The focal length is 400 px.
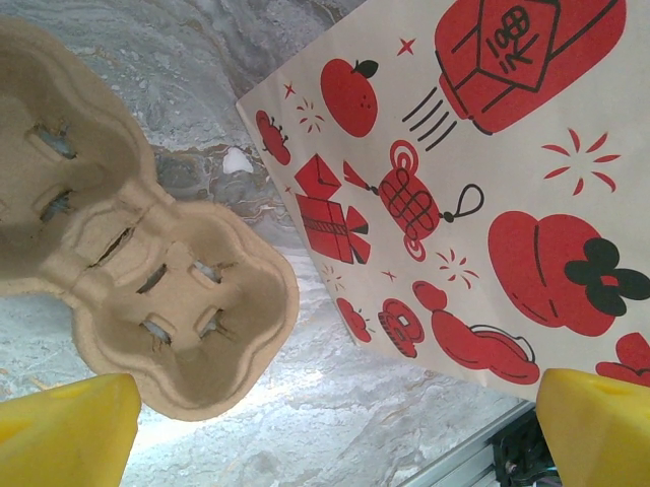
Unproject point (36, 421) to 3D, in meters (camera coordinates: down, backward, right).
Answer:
(0.031, -0.069, -0.051)

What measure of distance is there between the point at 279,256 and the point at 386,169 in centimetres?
8.1

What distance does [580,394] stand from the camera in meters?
0.078

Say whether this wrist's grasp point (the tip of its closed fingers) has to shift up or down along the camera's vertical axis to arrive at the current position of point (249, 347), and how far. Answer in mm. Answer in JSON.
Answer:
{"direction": "down", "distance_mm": 24}

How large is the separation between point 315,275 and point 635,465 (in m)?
0.250

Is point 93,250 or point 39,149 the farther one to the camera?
point 39,149

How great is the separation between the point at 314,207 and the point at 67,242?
14.0cm

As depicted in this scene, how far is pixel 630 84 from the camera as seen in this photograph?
0.107 m

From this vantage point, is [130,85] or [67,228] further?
[130,85]

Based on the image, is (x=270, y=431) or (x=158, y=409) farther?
(x=270, y=431)

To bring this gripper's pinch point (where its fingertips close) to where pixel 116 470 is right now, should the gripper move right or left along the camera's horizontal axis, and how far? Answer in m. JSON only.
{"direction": "left", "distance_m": 0.048}

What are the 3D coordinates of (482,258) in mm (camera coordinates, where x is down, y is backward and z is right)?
(6, -174, 67)

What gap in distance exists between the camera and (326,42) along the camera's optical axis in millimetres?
185

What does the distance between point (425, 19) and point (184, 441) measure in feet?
0.871

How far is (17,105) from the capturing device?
0.198m

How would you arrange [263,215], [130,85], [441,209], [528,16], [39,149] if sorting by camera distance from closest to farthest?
1. [528,16]
2. [441,209]
3. [39,149]
4. [130,85]
5. [263,215]

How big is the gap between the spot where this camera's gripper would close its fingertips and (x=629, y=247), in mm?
106

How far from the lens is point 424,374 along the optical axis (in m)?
0.373

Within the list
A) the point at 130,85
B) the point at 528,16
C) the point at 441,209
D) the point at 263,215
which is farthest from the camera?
the point at 263,215

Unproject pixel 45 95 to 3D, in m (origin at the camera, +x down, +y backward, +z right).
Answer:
(-0.071, -0.188, -0.136)

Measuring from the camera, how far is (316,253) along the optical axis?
0.292 meters

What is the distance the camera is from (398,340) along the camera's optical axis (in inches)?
10.56

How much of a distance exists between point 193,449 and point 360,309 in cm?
14.2

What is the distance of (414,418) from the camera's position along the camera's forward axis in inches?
14.38

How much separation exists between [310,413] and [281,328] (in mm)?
104

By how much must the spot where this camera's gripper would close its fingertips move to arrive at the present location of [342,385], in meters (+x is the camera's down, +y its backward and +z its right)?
(0.078, -0.227, 0.009)

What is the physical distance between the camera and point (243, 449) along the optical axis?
0.895 ft
